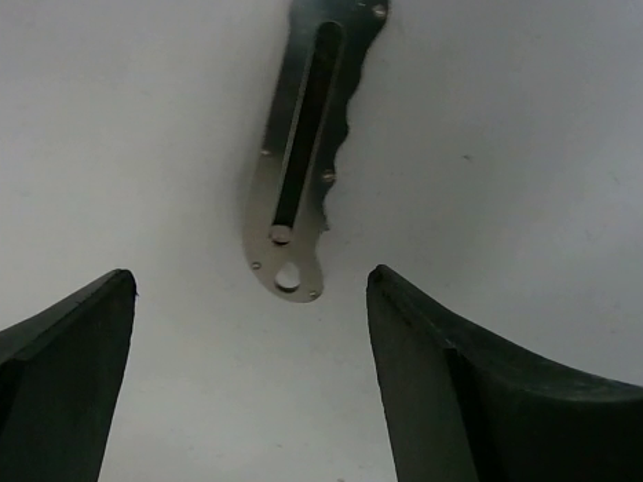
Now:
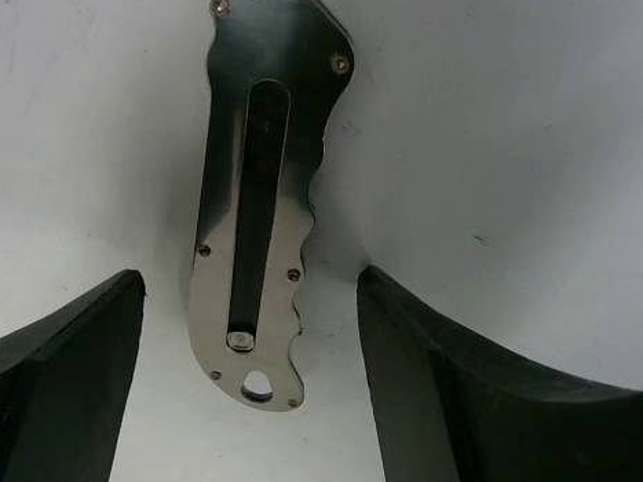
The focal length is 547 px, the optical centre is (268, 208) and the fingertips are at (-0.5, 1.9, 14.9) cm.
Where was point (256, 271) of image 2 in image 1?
[299, 175]
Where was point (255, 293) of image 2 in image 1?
[296, 193]
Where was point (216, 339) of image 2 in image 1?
[261, 232]
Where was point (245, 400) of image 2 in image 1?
[276, 290]
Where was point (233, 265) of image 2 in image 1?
[286, 168]
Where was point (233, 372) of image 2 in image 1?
[270, 263]
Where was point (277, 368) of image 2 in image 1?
[305, 260]
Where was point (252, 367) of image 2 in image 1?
[286, 258]
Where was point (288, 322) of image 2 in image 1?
[318, 220]
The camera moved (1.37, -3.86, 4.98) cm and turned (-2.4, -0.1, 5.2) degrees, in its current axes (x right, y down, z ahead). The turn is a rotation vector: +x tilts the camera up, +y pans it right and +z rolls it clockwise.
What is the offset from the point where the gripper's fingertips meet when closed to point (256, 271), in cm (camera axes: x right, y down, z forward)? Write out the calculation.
Match in image 1: (299, 175)
Lens distortion: small
With the camera's turn undone = (299, 175) rotated by (2.4, 0.1, -5.2) degrees = (296, 149)
Shift in y = 149 − 271 = -122 px
Pixels from centre = 149 − 208 = -59 px
Depth = (focal length × move down − pixels from centre × move ahead) / shift = (547 × (-3.86) − (-59) × 4.98) / (-122) = (-2111.42 − (-293.82)) / (-122) = -1817.6 / (-122) = 14.9 cm
Right of the camera = (x − centre x) × depth / focal length = (256 − 268) × 14.9 / 547 = -0.3 cm
Down from the camera = (y − centre y) × depth / focal length = (271 − 208) × 14.9 / 547 = 1.7 cm
From the fingertips = (right, down, depth) − fingertips = (-0.3, 1.7, 14.9) − (-0.5, 1.9, 14.9) = (0.2, -0.2, 0.0) cm
Between the fingers? yes
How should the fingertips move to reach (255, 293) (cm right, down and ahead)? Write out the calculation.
Match in image 1: (296, 193)
Lens distortion: small
With the camera's turn undone = (296, 193) rotated by (2.4, 0.1, -5.2) degrees = (294, 168)
Shift in y = 168 − 293 = -125 px
Pixels from centre = 168 − 208 = -40 px
Depth = (focal length × move down − pixels from centre × move ahead) / shift = (547 × (-3.86) − (-40) × 4.98) / (-125) = (-2111.42 − (-199.2)) / (-125) = -1912.22 / (-125) = 15.3 cm
Right of the camera = (x − centre x) × depth / focal length = (255 − 268) × 15.3 / 547 = -0.4 cm
Down from the camera = (y − centre y) × depth / focal length = (293 − 208) × 15.3 / 547 = 2.4 cm
From the fingertips = (right, down, depth) − fingertips = (-0.4, 2.4, 15.3) − (-0.5, 1.9, 14.9) = (0.1, 0.5, 0.4) cm
Between the fingers? yes
